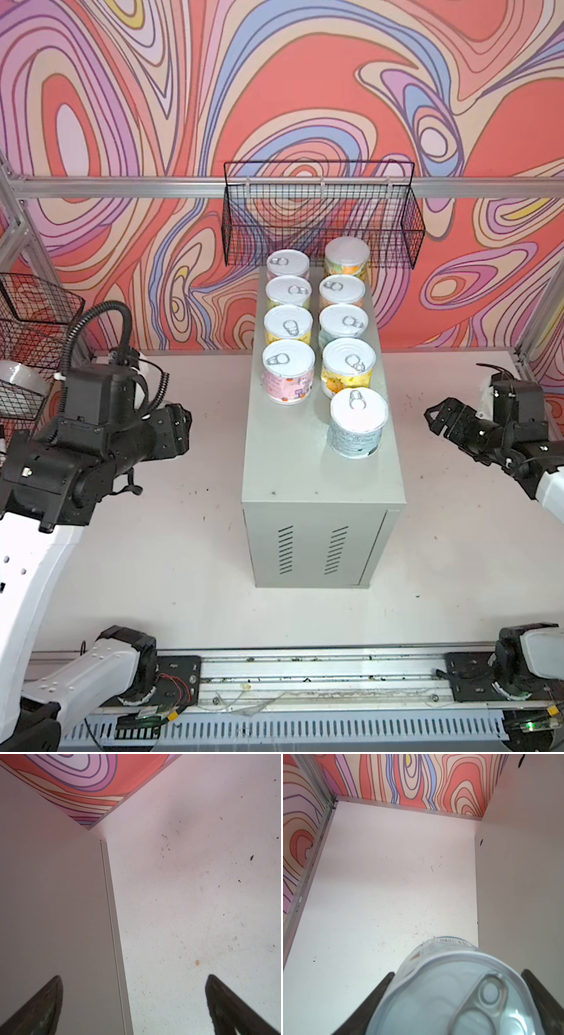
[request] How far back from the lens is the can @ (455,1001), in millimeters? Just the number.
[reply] 69
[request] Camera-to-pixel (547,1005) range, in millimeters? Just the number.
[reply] 59
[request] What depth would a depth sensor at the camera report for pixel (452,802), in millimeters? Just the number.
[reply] 563
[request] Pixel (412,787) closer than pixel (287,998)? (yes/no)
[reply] No.
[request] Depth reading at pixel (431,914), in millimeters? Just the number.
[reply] 447
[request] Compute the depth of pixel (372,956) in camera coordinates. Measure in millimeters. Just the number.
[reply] 418
